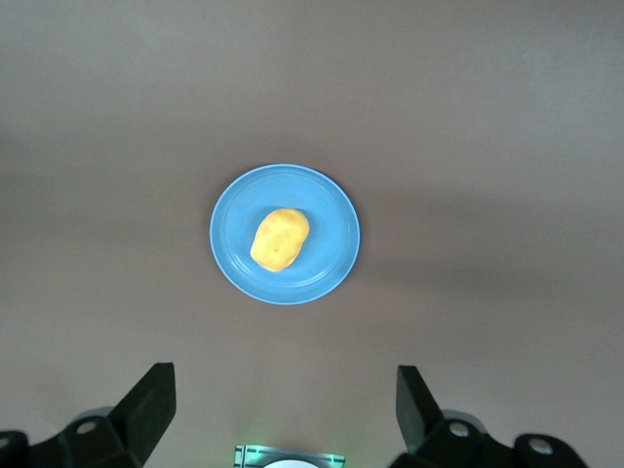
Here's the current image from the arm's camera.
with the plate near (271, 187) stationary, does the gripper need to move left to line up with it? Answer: Yes
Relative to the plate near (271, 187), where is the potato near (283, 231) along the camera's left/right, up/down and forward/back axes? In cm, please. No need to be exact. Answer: 2 to the right, 6 down, 3 back
